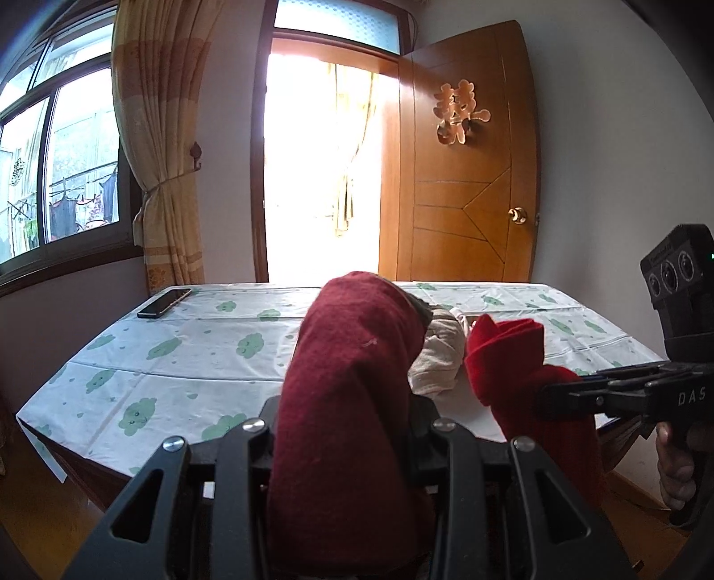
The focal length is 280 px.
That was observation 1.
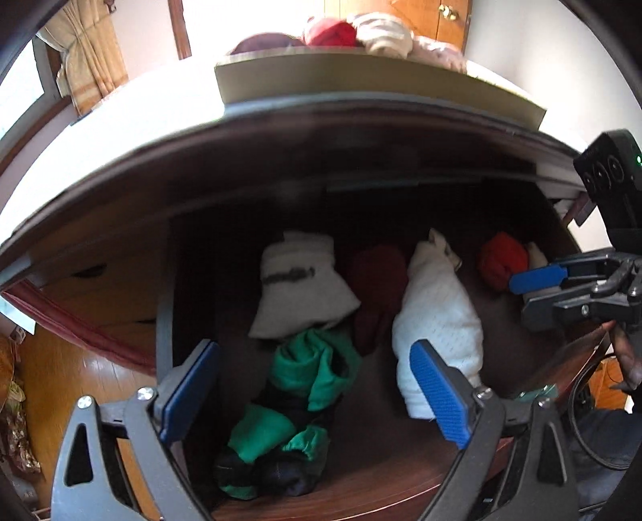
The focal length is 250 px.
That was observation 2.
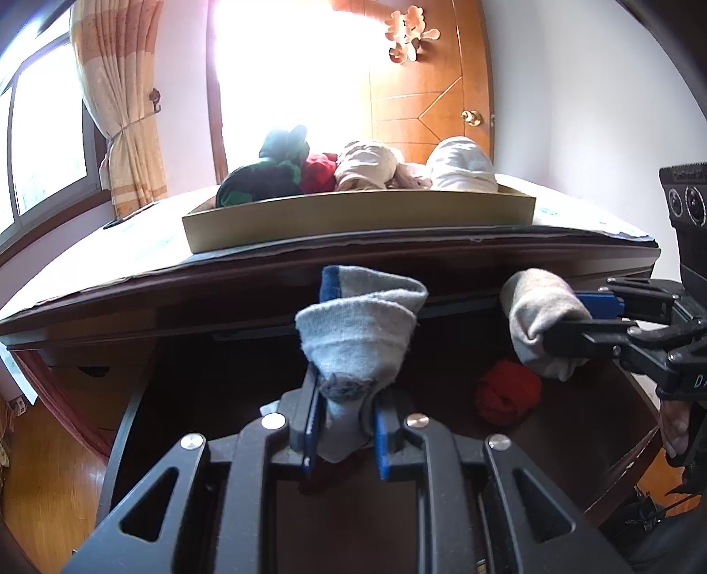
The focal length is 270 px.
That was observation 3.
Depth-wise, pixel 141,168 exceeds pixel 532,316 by 693 millimetres.
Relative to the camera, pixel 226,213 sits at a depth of 174 millimetres.
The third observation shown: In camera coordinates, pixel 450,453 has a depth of 63 millimetres.
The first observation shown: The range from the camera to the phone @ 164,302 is 523 millimetres.
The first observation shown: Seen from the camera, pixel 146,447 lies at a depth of 186 millimetres.
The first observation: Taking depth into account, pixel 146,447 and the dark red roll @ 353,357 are 259 millimetres apart.
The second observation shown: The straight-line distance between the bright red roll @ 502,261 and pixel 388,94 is 228 millimetres.
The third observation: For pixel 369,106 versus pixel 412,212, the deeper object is pixel 369,106.
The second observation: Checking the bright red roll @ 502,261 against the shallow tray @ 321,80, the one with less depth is the shallow tray.
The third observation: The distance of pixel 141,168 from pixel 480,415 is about 1346 millimetres.
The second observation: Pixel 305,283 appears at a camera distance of 183 millimetres.
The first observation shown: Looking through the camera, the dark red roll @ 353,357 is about 81 millimetres away.
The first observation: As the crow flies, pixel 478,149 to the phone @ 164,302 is 1205 millimetres.
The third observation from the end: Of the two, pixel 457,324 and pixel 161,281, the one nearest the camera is pixel 457,324.
